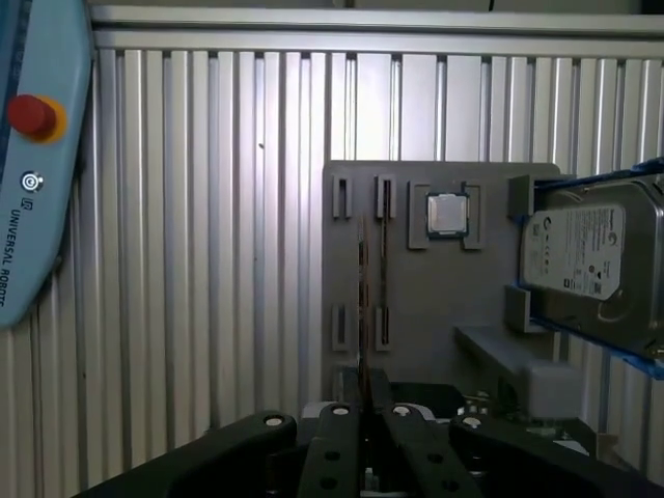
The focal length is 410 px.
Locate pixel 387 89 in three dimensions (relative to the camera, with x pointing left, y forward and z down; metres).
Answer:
(-0.047, 0.353, -0.142)

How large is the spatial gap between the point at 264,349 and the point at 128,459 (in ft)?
0.533

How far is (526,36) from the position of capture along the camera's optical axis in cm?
35.6

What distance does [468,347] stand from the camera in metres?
0.327

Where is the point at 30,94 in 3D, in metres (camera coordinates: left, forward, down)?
(0.235, 0.316, -0.124)

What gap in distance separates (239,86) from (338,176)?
4.77 inches

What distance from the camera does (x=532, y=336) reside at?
14.06 inches

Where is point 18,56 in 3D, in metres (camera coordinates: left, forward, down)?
(0.244, 0.315, -0.153)

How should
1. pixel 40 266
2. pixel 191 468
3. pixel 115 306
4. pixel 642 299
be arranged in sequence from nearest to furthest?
pixel 191 468
pixel 642 299
pixel 40 266
pixel 115 306

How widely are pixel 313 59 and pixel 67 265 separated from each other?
279 mm

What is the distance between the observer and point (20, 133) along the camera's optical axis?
0.317m

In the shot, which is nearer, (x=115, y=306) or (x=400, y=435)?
(x=400, y=435)

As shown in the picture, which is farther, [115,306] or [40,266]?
[115,306]

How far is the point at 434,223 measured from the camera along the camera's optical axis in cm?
34.1

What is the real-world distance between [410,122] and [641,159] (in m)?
0.209

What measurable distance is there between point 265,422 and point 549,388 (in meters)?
0.183

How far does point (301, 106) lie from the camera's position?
1.158ft

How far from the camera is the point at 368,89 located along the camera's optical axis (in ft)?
1.158

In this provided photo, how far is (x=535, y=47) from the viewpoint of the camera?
1.156 ft

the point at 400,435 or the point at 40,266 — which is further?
the point at 40,266

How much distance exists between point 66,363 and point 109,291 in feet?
0.252

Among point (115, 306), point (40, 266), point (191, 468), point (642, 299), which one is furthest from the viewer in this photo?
point (115, 306)

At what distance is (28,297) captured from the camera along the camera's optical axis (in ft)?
1.081
